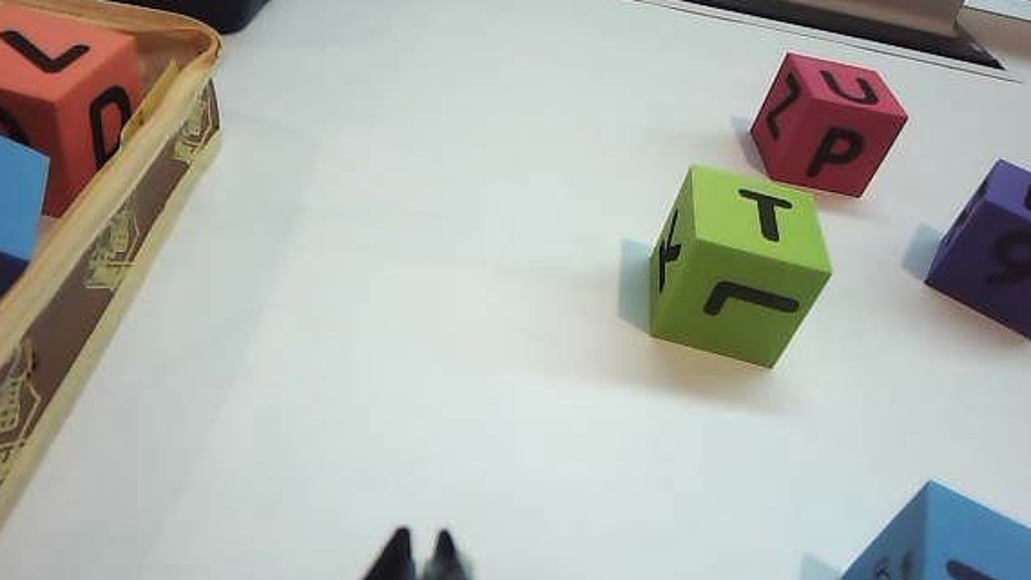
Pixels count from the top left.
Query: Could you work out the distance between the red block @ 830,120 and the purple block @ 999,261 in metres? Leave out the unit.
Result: 0.100
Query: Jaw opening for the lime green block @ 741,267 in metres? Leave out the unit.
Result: 0.064
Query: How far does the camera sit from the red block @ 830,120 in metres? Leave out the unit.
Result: 0.412
